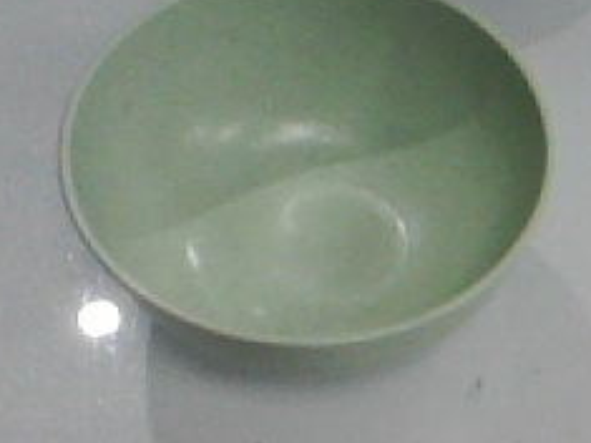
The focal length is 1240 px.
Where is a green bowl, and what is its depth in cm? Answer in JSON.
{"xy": [305, 154], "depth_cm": 41.6}
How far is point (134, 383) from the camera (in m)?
0.367
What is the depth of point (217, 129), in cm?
41.3
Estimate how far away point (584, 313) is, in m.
0.389
